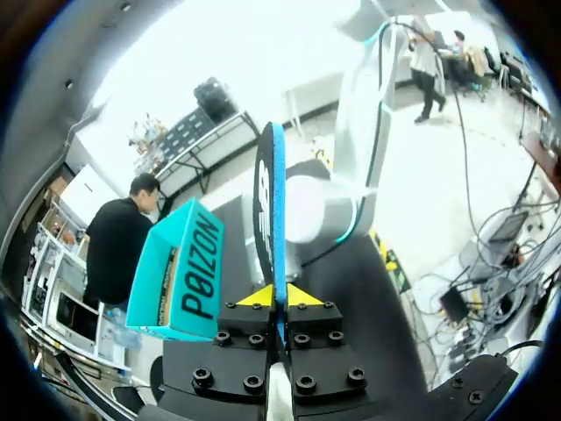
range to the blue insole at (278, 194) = 0.09 m.
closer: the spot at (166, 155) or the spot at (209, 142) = The spot at (166, 155).
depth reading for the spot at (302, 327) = 0.07 m.
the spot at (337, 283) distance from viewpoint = 0.36 m.
